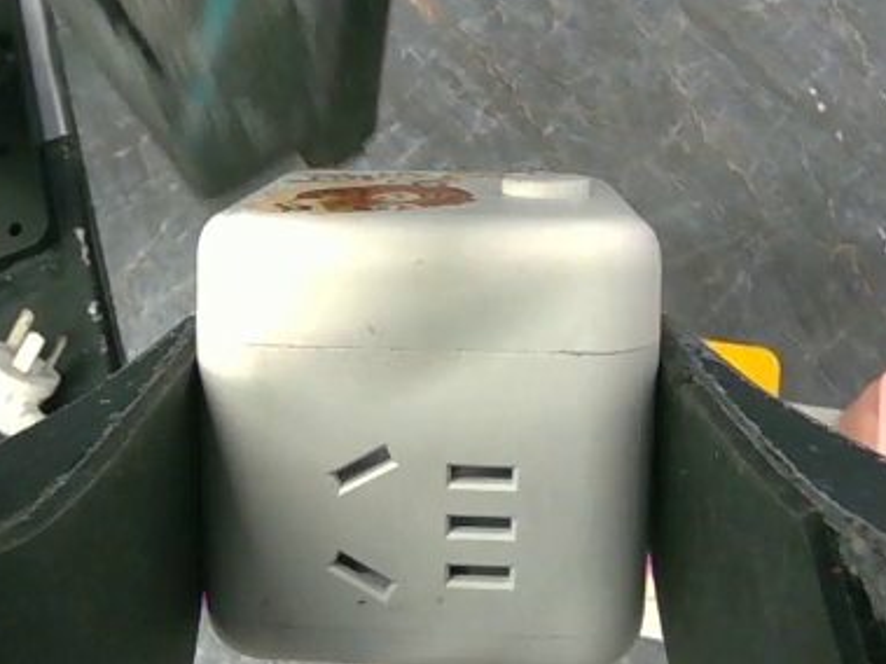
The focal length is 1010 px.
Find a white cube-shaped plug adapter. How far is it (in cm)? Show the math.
Pixel: (428, 305)
Edges: (208, 415), (648, 424)
Size in pixels = √((648 - 208)² + (424 - 415)²) = 440 px
Physical size ≈ 5.3 cm
Depth = focal length · physical size / size in pixels = 1010 · 5.3 / 440 = 12.2 cm
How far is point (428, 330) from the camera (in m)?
0.12
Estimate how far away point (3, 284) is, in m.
0.42
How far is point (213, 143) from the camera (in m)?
0.09
